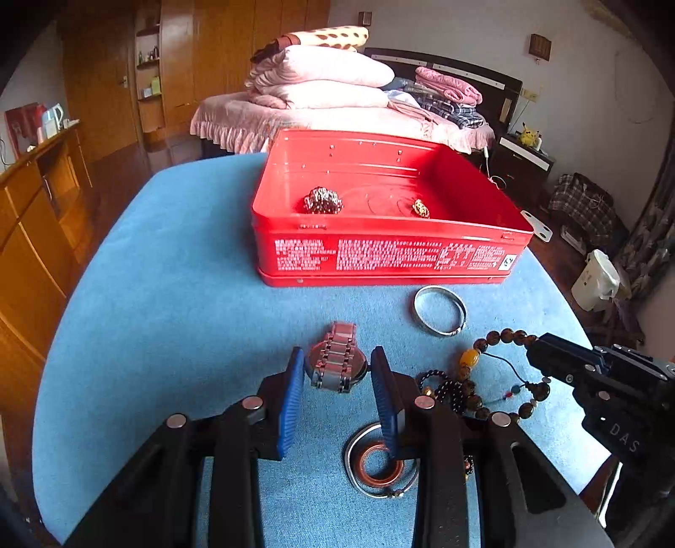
- line length the surface at 536,194 to the surface at 274,331: 223.4 centimetres
- the surface at 184,118 depth from viewpoint: 220.7 centimetres
- the surface at 456,84–the surface at 378,106 distance: 63.9 centimetres
- depth reading for the surface at 387,154: 34.4 centimetres
- the surface at 456,84 vs the surface at 158,236 nearer: the surface at 158,236
